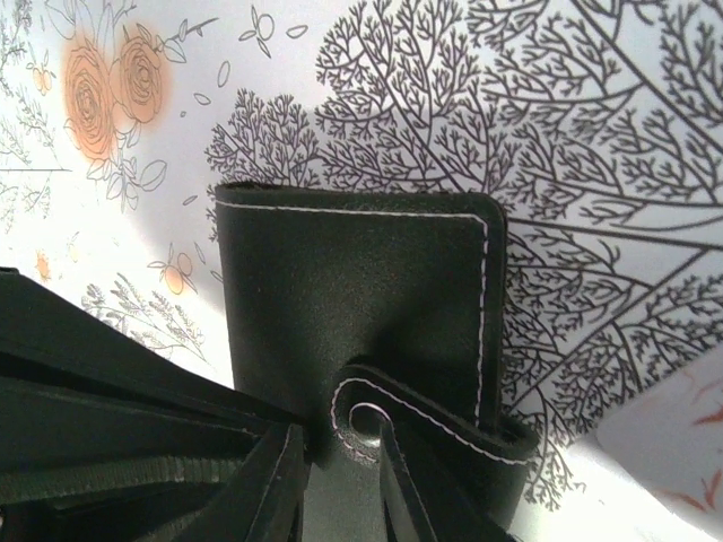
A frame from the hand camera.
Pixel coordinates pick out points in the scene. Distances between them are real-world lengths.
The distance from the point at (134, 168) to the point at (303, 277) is 10.1 centimeters.
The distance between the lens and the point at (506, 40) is 8.3 centimeters.
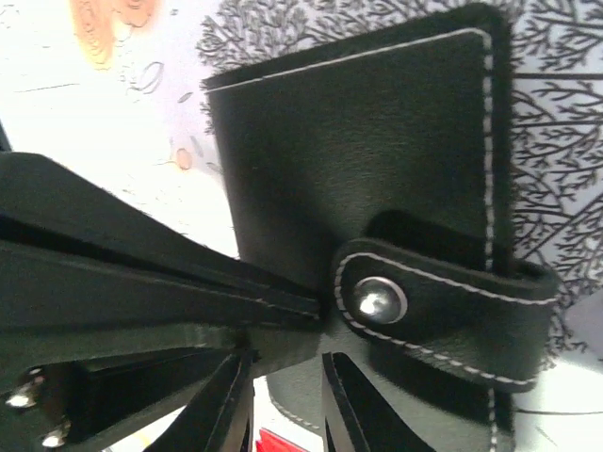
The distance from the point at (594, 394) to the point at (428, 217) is 4.9 centimeters.
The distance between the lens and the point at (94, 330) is 6.9 centimeters.
